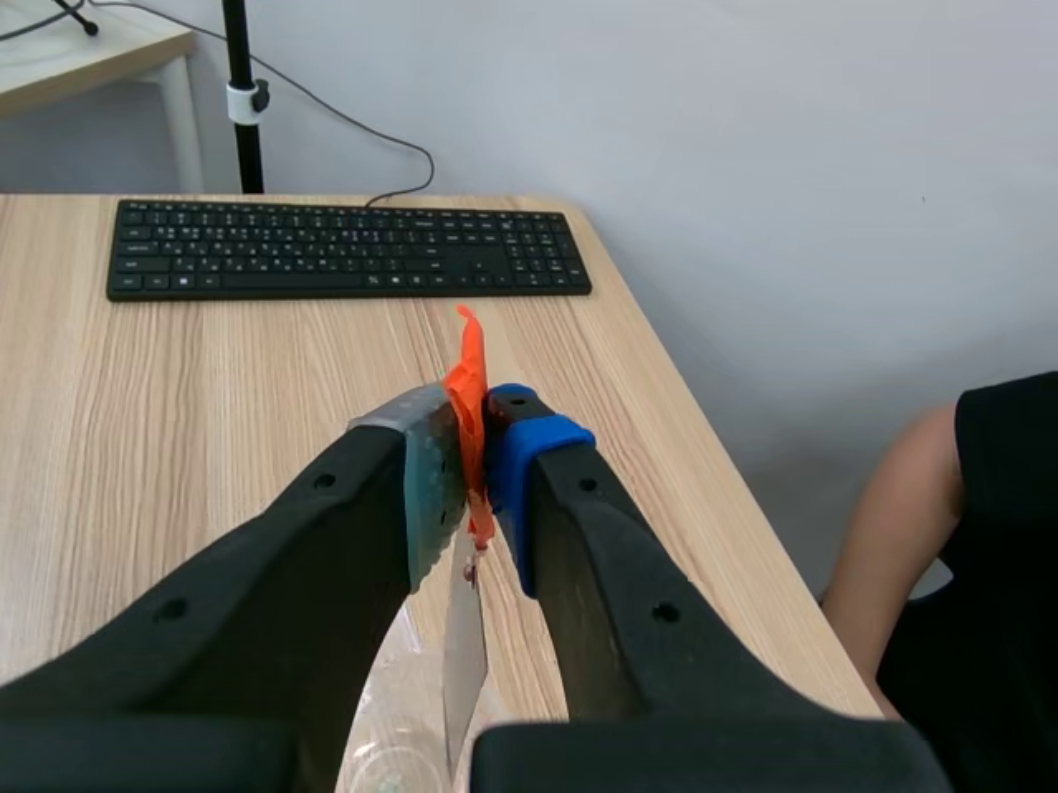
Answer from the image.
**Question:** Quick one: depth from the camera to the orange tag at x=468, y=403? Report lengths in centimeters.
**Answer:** Depth: 12.1 cm.

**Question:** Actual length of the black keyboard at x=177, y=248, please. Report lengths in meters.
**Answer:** Roughly 0.407 m at its longest.

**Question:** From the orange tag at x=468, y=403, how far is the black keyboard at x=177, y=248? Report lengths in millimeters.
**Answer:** Just about 514 mm.

